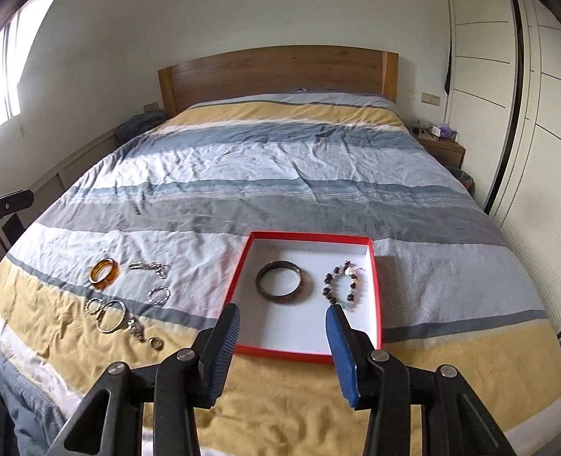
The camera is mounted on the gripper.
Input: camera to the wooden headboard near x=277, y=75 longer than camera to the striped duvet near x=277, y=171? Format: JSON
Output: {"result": true}
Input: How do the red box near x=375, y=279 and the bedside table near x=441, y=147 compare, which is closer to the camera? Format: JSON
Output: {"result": "red box"}
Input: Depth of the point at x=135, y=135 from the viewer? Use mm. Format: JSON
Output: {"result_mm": 1592}
